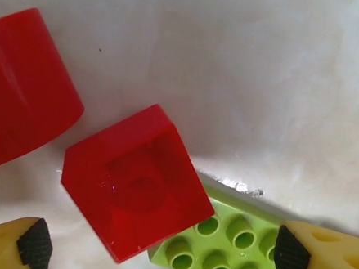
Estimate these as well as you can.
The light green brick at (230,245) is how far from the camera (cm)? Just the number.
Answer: 11.9
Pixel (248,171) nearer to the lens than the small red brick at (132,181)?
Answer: No.
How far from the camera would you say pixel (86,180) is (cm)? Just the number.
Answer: 8.2
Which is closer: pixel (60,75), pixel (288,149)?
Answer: pixel (60,75)
